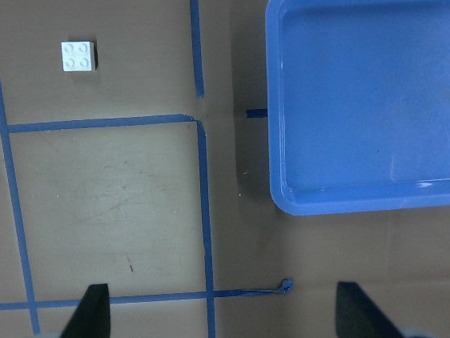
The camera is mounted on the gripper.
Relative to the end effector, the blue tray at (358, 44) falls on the right.
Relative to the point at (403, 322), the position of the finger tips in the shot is higher.
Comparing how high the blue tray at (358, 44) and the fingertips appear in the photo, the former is higher.
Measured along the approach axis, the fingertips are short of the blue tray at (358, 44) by 29.9 cm.
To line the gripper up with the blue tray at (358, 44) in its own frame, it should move 17.7 cm to the right and 15.4 cm up.
